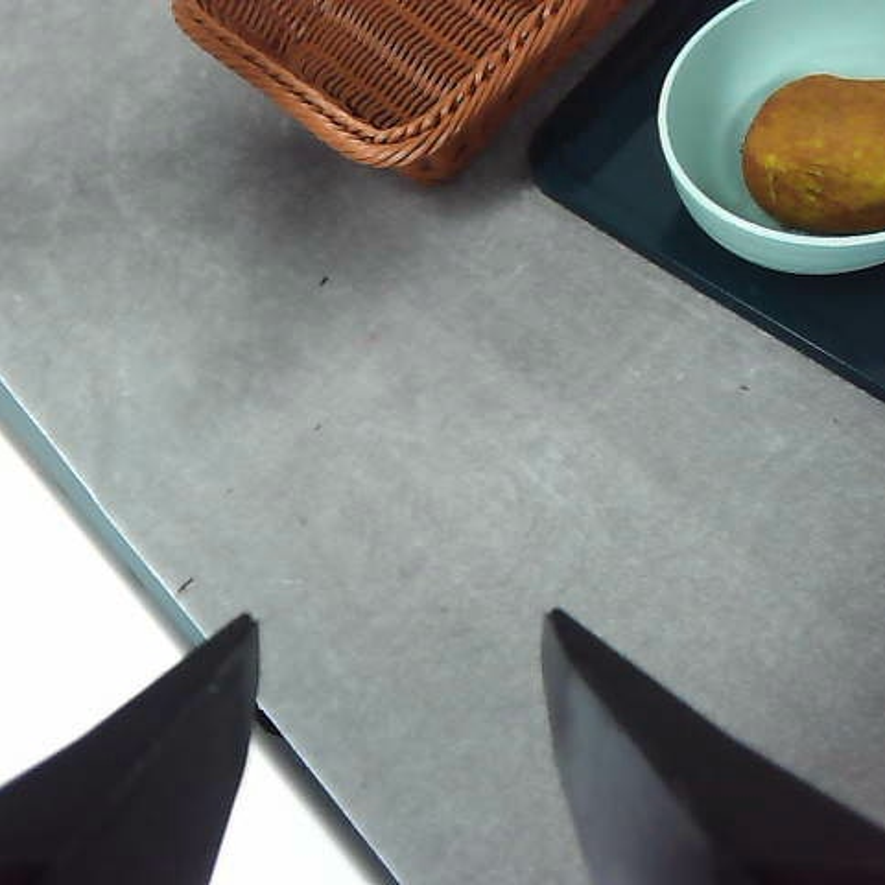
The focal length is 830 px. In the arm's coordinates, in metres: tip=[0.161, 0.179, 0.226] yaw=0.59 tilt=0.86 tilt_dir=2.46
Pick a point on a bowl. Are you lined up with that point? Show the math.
Bowl: pixel (760, 45)
Spot straight below the gripper: (577, 752)
Gap right in the picture: about 0.100 m
Gap up in the picture: about 0.261 m
Picture right, in the arm's axes = (cos(yaw), sin(yaw)) = (cos(0.59), sin(0.59)) = (0.831, 0.556)
Picture up, in the arm's axes = (-sin(yaw), cos(yaw)) = (-0.556, 0.831)
Move = gap right * picture right + gap up * picture up = 0.100 * (0.831, 0.556) + 0.261 * (-0.556, 0.831) = (-0.062, 0.272) m
Target = tip + move = (0.161, 0.179) + (-0.062, 0.272) = (0.099, 0.451) m
Length of the move = sqrt((-0.062)^2 + 0.272^2) = 0.279 m
Lined up (within 0.02 m)? 0.279 >= 0.02, so no
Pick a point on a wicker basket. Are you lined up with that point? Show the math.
Wicker basket: pixel (404, 83)
Spot straight below the gripper: (577, 752)
Gap right in the picture: about -0.056 m
Gap up in the picture: about 0.315 m
Picture right, in the arm's axes = (cos(yaw), sin(yaw)) = (cos(0.59), sin(0.59)) = (0.831, 0.556)
Picture up, in the arm's axes = (-sin(yaw), cos(yaw)) = (-0.556, 0.831)
Move = gap right * picture right + gap up * picture up = -0.056 * (0.831, 0.556) + 0.315 * (-0.556, 0.831) = (-0.222, 0.231) m
Target = tip + move = (0.161, 0.179) + (-0.222, 0.231) = (-0.061, 0.410) m
Length of the move = sqrt((-0.222)^2 + 0.231^2) = 0.320 m
Lined up (within 0.02 m)? 0.320 >= 0.02, so no
